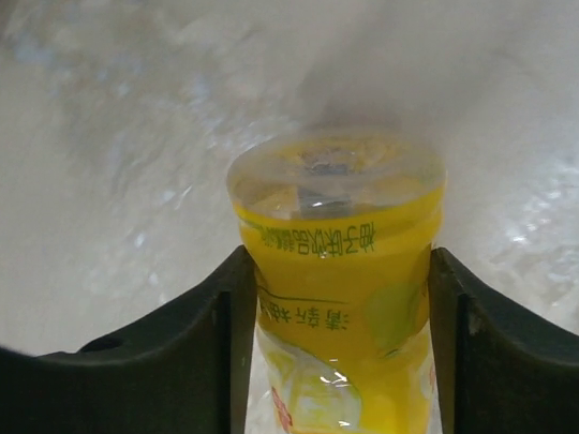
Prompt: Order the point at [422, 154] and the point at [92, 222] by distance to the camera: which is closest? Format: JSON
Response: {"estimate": "point at [422, 154]"}

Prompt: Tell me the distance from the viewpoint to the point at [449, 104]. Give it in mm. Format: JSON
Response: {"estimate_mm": 167}

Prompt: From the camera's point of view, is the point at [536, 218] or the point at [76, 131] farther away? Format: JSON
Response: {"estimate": "point at [76, 131]"}

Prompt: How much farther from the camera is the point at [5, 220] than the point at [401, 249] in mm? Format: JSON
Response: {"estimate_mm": 102}

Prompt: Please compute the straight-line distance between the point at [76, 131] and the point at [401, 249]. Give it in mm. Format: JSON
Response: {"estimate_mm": 150}

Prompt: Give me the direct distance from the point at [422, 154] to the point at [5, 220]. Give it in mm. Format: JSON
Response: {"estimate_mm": 190}

